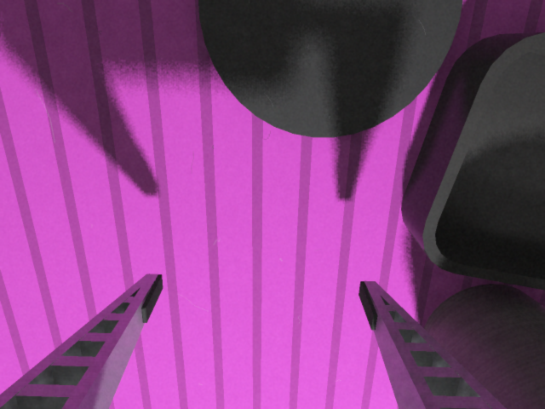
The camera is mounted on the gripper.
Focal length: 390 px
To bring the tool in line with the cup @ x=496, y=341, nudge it right.
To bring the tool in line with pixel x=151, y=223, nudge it left.
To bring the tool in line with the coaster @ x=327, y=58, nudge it right.
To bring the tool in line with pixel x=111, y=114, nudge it left.
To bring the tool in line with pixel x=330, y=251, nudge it right.
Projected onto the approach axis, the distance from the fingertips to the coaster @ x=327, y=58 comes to 0.029 meters.
